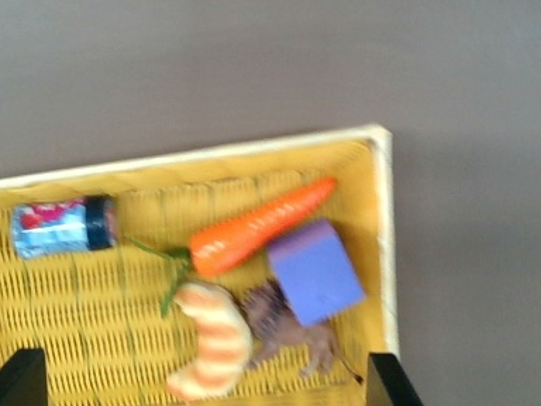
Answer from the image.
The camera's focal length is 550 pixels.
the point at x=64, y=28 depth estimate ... 455mm
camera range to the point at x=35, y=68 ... 461mm
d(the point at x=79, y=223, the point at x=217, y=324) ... 148mm
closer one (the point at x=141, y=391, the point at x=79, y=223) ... the point at x=79, y=223
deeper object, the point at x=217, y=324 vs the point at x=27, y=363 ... the point at x=217, y=324
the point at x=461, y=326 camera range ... 543mm
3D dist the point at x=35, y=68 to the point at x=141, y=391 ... 318mm
